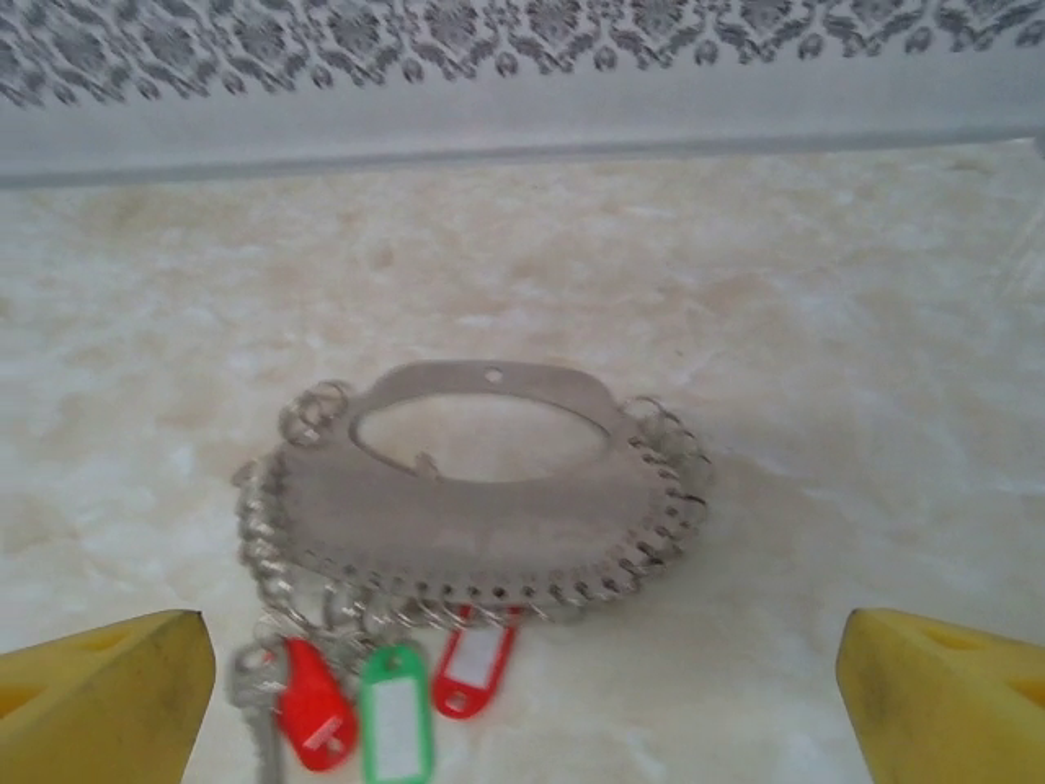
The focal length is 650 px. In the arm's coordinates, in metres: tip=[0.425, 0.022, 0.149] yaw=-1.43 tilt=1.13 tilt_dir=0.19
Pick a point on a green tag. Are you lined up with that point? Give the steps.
Green tag: at (394, 678)
Where the gripper would land, going straight down: below the image
Gap right in the image ~ -0.060 m
Gap up in the image ~ 0.034 m
Image right, in the arm's axes = (cos(yaw), sin(yaw)) = (cos(-1.43), sin(-1.43)) = (0.140, -0.990)
Image up, in the arm's axes = (-sin(yaw), cos(yaw)) = (0.990, 0.140)
Move = gap right * image right + gap up * image up = -0.060 * (0.140, -0.990) + 0.034 * (0.990, 0.140) = (0.025, 0.064) m
Target = tip + move = (0.425, 0.022) + (0.025, 0.064) = (0.450, 0.086) m
Distance to move = sqrt(0.025**2 + 0.064**2) = 0.069 m
Lined up (within 0.02 m)? 0.069 >= 0.02, so no
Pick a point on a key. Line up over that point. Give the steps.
Key: at (258, 673)
Where the gripper would land, going straight down: below the image
Gap right in the image ~ -0.111 m
Gap up in the image ~ 0.038 m
Image right, in the arm's axes = (cos(yaw), sin(yaw)) = (cos(-1.43), sin(-1.43)) = (0.140, -0.990)
Image up, in the arm's axes = (-sin(yaw), cos(yaw)) = (0.990, 0.140)
Move = gap right * image right + gap up * image up = -0.111 * (0.140, -0.990) + 0.038 * (0.990, 0.140) = (0.022, 0.115) m
Target = tip + move = (0.425, 0.022) + (0.022, 0.115) = (0.447, 0.137) m
Distance to move = sqrt(0.022**2 + 0.115**2) = 0.117 m
Lined up before moving (within 0.02 m)? 0.117 >= 0.02, so no
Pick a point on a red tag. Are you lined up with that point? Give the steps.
Red tag: at (469, 673)
Where the gripper would land, going straight down: below the image
Gap right in the image ~ -0.033 m
Gap up in the image ~ 0.035 m
Image right, in the arm's axes = (cos(yaw), sin(yaw)) = (cos(-1.43), sin(-1.43)) = (0.140, -0.990)
Image up, in the arm's axes = (-sin(yaw), cos(yaw)) = (0.990, 0.140)
Move = gap right * image right + gap up * image up = -0.033 * (0.140, -0.990) + 0.035 * (0.990, 0.140) = (0.030, 0.038) m
Target = tip + move = (0.425, 0.022) + (0.030, 0.038) = (0.455, 0.060) m
Distance to move = sqrt(0.030**2 + 0.038**2) = 0.048 m
Lined up (within 0.02 m)? 0.048 >= 0.02, so no
